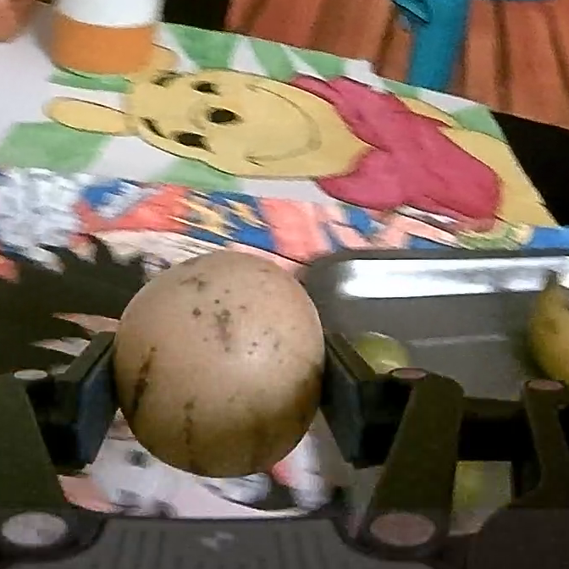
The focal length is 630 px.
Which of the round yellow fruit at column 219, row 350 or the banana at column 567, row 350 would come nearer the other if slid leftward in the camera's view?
the banana

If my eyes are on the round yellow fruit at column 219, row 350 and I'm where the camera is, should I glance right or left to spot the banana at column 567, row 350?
right

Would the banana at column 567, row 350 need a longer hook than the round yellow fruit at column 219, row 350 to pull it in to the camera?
yes

